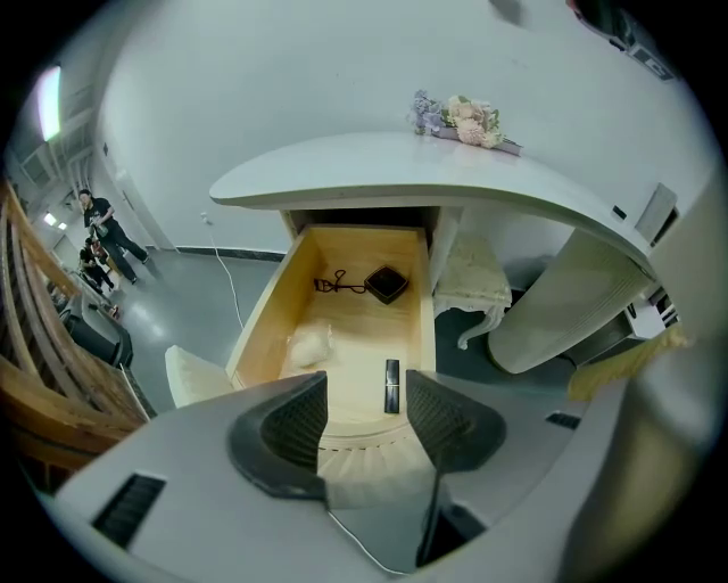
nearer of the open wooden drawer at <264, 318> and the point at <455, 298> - The open wooden drawer at <264, 318>
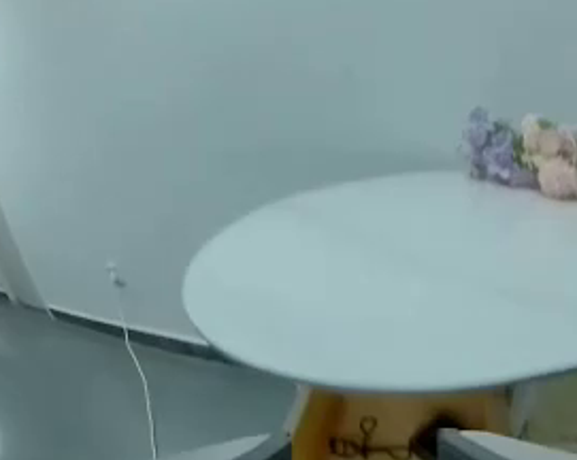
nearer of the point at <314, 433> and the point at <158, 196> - The point at <314, 433>
